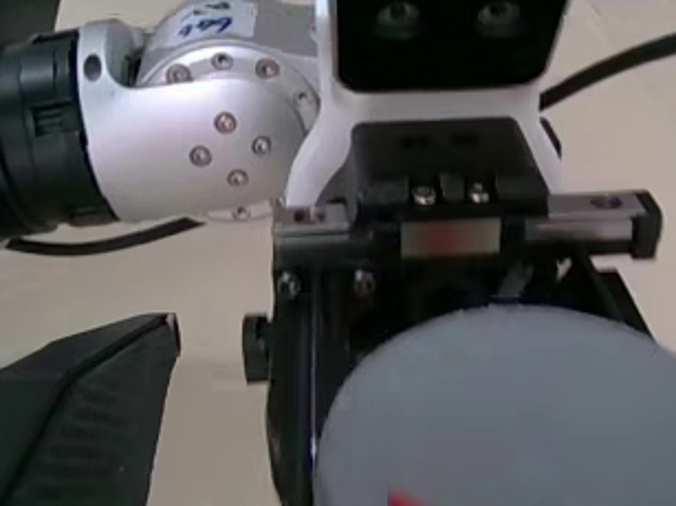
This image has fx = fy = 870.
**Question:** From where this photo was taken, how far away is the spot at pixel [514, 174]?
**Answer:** 16 cm

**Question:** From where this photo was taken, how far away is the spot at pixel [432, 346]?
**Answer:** 10 cm

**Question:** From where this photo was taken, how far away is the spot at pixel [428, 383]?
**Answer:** 9 cm

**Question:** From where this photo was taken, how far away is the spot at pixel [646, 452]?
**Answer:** 9 cm

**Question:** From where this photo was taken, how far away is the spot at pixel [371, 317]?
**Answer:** 16 cm

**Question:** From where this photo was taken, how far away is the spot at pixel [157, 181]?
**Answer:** 25 cm

